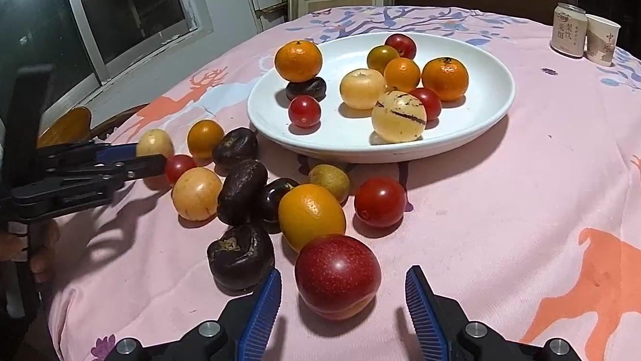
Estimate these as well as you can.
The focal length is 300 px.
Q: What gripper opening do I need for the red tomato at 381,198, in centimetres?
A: Roughly 3.0 cm.
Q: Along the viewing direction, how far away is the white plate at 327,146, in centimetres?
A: Looks like 18.6 cm.
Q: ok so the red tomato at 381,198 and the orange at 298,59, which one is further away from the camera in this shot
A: the orange
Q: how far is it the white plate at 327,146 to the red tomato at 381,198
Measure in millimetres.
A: About 50 mm apart.
